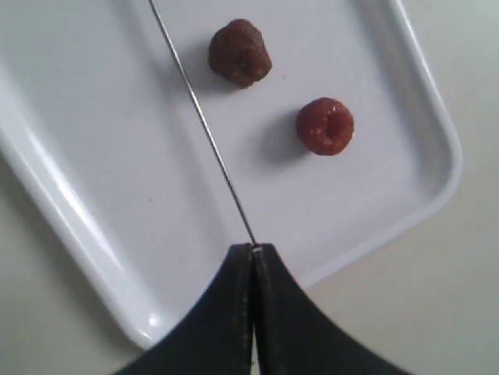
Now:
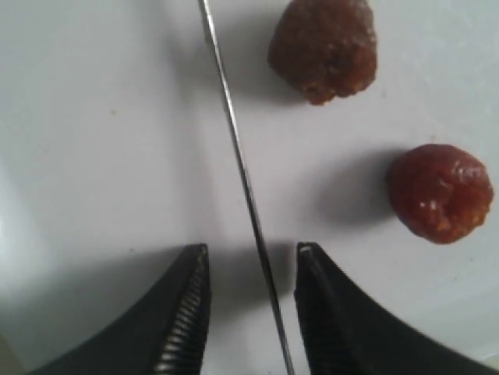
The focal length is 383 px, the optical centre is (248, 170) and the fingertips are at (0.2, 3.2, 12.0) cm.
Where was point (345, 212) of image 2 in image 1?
[276, 154]
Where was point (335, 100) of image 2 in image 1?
[254, 84]
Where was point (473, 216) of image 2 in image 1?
[346, 134]
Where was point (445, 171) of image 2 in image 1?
[321, 110]
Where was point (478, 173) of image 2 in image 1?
[338, 107]
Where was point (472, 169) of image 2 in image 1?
[335, 106]
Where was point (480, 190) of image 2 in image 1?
[343, 117]
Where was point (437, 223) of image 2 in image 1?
[323, 141]
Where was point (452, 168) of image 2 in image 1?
[324, 107]
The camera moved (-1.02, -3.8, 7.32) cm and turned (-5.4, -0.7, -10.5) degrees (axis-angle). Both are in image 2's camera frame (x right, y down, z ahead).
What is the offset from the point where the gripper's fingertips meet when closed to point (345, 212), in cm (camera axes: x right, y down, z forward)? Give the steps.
Same point in image 1: (276, 154)
Lens distortion: small
Without the rotation = (276, 154) rotated by (5.4, 0.7, 10.5) degrees = (287, 124)
Shift in y = 124 - 212 = -88 px
Pixels from centre = 124 - 170 = -46 px
Depth = (focal length * move down - pixels from centre * move ahead) / shift = (383 * (-3.8) - (-46) * 7.32) / (-88) = (-1455.4 - (-336.72)) / (-88) = -1118.68 / (-88) = 12.7 cm
Right of the camera = (x - centre x) * depth / focal length = (345 - 248) * 12.7 / 383 = 3.2 cm
Down from the camera = (y - centre y) * depth / focal length = (212 - 170) * 12.7 / 383 = 1.4 cm
From the fingertips = (right, down, depth) - fingertips = (3.2, 1.4, 12.7) - (0.2, 3.2, 12.0) = (3.0, -1.8, 0.7) cm
Would closing now pinch that exact spot? maybe
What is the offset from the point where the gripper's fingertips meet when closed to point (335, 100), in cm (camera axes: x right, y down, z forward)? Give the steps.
Same point in image 1: (254, 84)
Lens distortion: small
Without the rotation = (254, 84) rotated by (5.4, 0.7, 10.5) degrees = (278, 48)
Shift in x = 278 - 335 = -57 px
Pixels from centre = 278 - 248 = 30 px
Depth = (focal length * move right - pixels from centre * move ahead) / shift = (383 * (-1.02) - 30 * 7.32) / (-57) = (-390.66 - 219.6) / (-57) = -610.26 / (-57) = 10.7 cm
Right of the camera = (x - centre x) * depth / focal length = (335 - 248) * 10.7 / 383 = 2.4 cm
Down from the camera = (y - centre y) * depth / focal length = (100 - 170) * 10.7 / 383 = -2.0 cm
From the fingertips = (right, down, depth) - fingertips = (2.4, -2.0, 10.7) - (0.2, 3.2, 12.0) = (2.2, -5.2, -1.3) cm
Would closing now pinch that exact spot? no
